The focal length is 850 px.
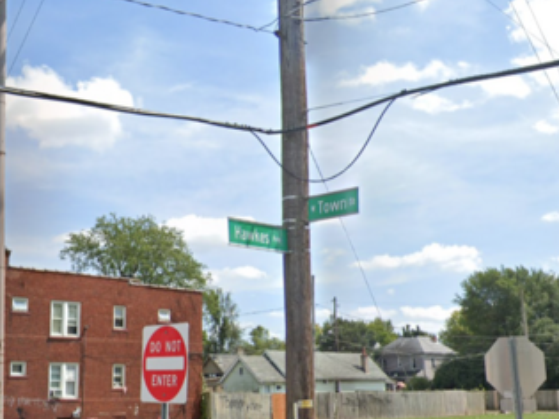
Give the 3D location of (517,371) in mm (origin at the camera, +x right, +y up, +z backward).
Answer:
(2764, -1903, -9928)

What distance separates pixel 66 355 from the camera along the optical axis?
39715 mm

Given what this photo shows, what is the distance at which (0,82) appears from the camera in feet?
33.4

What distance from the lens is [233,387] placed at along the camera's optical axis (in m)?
62.5

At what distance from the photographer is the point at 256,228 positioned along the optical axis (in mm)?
8573

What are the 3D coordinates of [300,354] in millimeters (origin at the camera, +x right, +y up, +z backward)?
(206, -1453, -8454)

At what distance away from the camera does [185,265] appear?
7752cm

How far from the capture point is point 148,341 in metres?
7.42

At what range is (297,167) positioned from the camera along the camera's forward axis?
893 centimetres

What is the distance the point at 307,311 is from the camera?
8.64 m

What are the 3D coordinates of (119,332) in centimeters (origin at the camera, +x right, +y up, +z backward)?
(-802, -620, -4206)

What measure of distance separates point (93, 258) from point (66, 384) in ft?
132

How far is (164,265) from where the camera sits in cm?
7696
